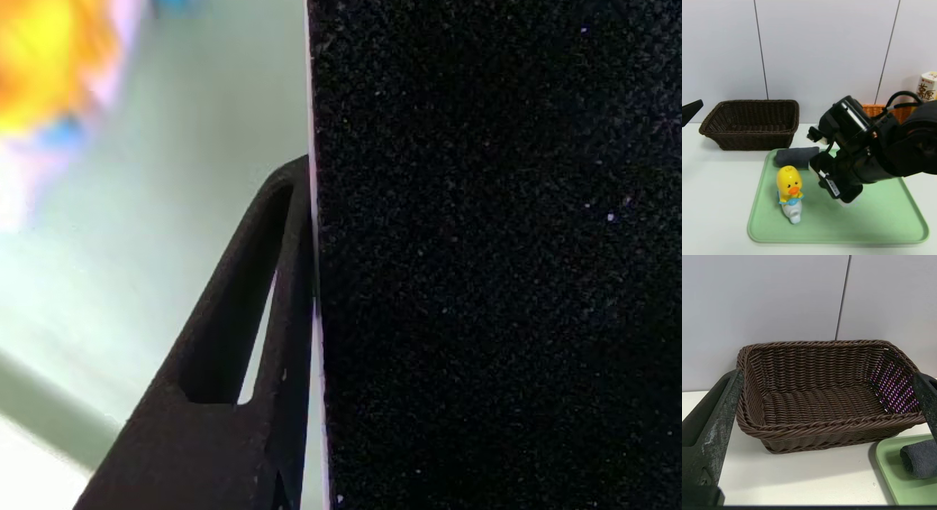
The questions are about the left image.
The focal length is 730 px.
[request] Quick one: depth of the black-topped white eraser at (517,83)? Answer in a sentence.
[reply] In this image, the depth of the black-topped white eraser at (517,83) is roughly 87mm.
[request] Between the black-topped white eraser at (517,83) and pixel (586,329), what's the distance? Answer in a sentence.
[reply] From the black-topped white eraser at (517,83) to pixel (586,329) it is 35mm.
[request] Can you measure pixel (541,240) to pixel (389,43)? Answer in a sentence.
[reply] The direct distance between pixel (541,240) and pixel (389,43) works out to 32mm.
